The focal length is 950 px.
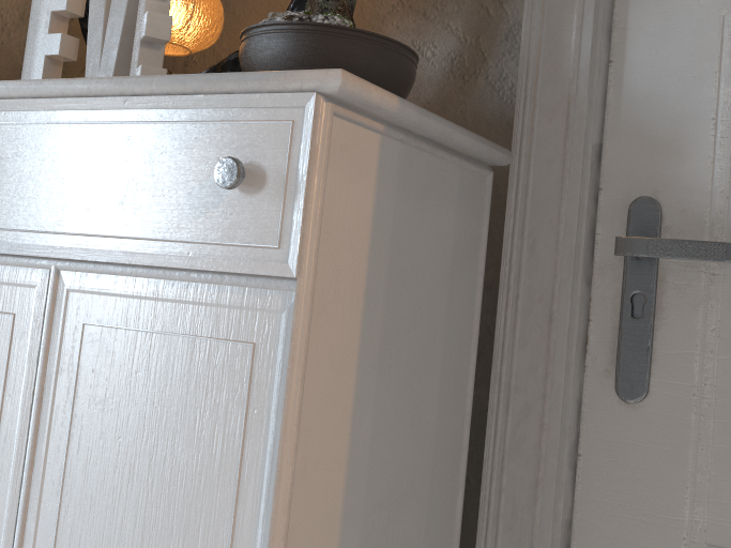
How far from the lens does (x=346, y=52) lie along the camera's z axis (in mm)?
939

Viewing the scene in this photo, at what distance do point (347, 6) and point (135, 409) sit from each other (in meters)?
0.47

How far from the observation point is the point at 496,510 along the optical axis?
107cm

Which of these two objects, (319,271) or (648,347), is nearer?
(319,271)

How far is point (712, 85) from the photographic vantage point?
1008mm

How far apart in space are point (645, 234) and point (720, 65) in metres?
0.21

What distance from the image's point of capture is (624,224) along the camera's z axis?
3.45 feet

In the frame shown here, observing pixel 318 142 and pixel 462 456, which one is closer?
pixel 318 142

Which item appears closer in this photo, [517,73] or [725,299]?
[725,299]

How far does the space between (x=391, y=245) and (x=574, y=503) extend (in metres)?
0.39

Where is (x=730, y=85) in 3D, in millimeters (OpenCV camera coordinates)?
(401, -207, 999)

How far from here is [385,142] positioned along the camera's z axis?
0.88 meters

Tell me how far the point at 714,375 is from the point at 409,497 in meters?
0.35

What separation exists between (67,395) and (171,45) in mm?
573

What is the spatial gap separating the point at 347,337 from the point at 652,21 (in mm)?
527

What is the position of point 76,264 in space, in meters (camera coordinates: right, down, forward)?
(-0.27, -0.01, 0.93)

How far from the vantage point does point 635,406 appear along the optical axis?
1029 millimetres

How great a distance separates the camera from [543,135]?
42.3 inches

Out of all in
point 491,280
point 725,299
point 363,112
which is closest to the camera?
point 363,112

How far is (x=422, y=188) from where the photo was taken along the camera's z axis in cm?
94

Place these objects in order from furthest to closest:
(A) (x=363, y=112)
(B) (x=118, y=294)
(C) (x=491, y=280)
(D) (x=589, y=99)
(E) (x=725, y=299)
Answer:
(C) (x=491, y=280), (D) (x=589, y=99), (E) (x=725, y=299), (B) (x=118, y=294), (A) (x=363, y=112)

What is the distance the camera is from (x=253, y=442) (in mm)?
809

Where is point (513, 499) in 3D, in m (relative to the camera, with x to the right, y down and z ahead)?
(0.17, 0.25, 1.06)
